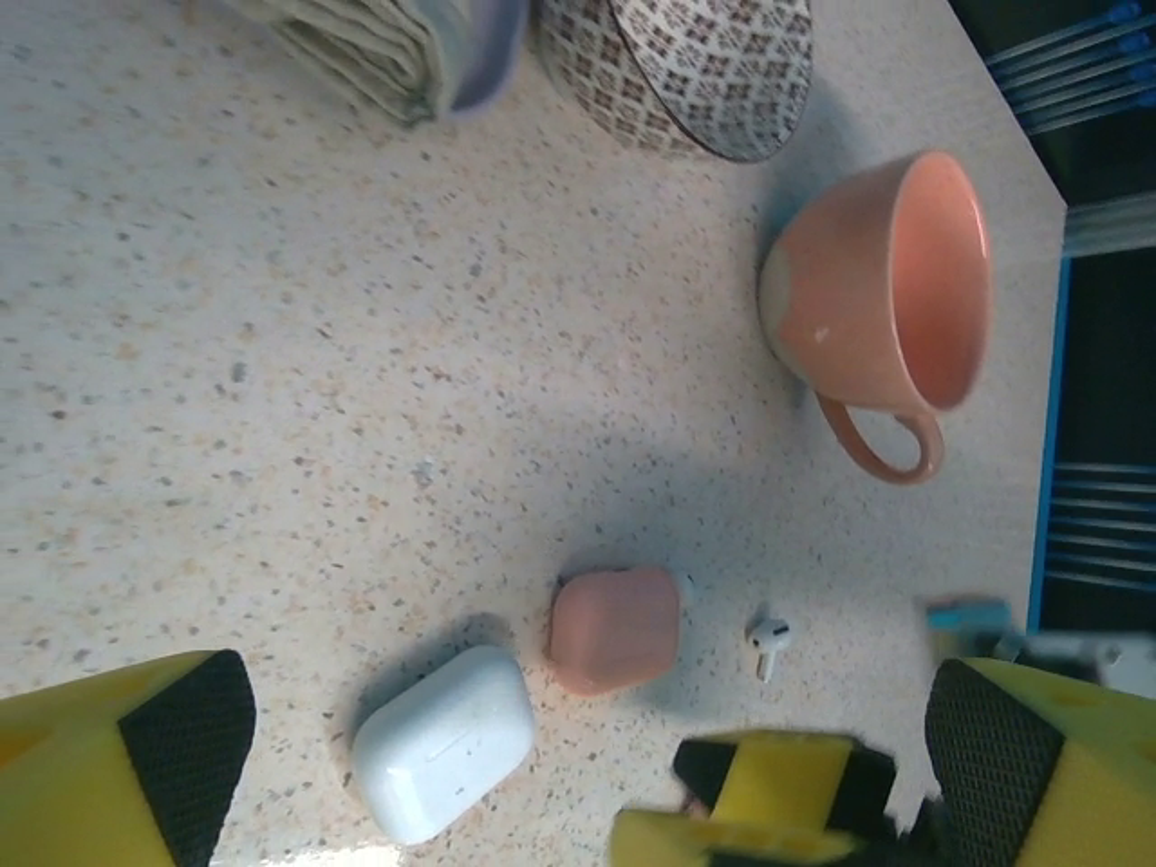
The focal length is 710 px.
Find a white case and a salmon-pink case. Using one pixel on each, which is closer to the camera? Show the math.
White case: pixel (443, 741), depth ~ 20.9 cm
Salmon-pink case: pixel (615, 627), depth ~ 25.7 cm
Comparison: 20.9 < 25.7
Closer to the camera: white case
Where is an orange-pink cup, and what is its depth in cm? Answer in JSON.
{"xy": [885, 289], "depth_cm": 27.7}
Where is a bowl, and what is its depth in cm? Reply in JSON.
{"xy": [705, 64], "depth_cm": 28.0}
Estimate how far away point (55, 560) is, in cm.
16.3
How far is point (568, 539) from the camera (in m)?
0.269
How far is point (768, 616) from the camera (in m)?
0.360
